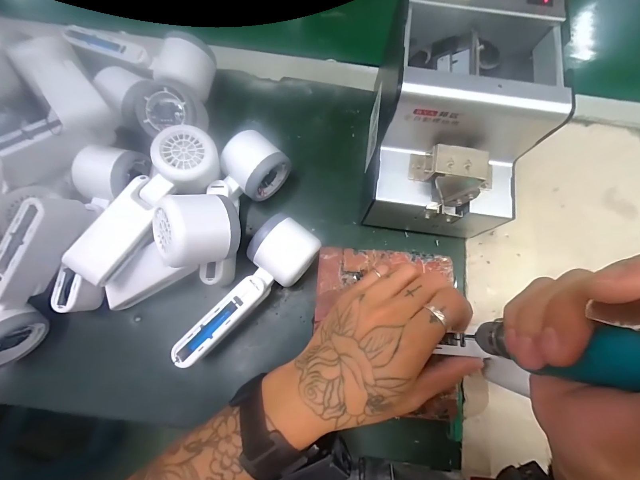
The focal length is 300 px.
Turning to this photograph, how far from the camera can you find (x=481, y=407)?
29.0 centimetres

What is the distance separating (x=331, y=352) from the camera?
8.51 inches

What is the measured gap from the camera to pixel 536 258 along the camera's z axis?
1.068 feet

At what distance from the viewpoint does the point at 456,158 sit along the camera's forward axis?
9.56 inches

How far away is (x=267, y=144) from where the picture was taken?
0.312 metres

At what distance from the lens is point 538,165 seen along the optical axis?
0.350 meters

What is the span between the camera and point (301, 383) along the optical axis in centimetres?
21.9

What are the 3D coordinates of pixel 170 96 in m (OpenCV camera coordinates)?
(-0.150, -0.145, 0.299)

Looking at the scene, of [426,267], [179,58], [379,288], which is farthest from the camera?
[179,58]

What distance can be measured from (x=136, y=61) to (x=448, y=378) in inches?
17.08

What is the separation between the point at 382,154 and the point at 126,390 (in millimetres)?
342

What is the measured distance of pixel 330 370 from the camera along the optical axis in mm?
211

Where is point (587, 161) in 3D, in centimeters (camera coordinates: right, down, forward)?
(32.1, -9.4, 35.5)

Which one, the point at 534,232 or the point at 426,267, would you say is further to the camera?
the point at 534,232

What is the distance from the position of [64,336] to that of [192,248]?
0.656 feet

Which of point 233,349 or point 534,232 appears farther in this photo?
point 534,232

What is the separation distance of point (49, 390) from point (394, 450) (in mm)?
332

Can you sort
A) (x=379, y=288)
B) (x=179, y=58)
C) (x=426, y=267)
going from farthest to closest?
1. (x=179, y=58)
2. (x=426, y=267)
3. (x=379, y=288)

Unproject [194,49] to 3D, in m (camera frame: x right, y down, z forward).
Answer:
(-0.136, -0.208, 0.323)

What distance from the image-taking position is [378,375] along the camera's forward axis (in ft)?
0.645

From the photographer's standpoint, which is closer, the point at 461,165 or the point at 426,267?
the point at 461,165

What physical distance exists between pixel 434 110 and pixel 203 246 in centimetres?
20.3

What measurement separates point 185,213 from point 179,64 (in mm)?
208
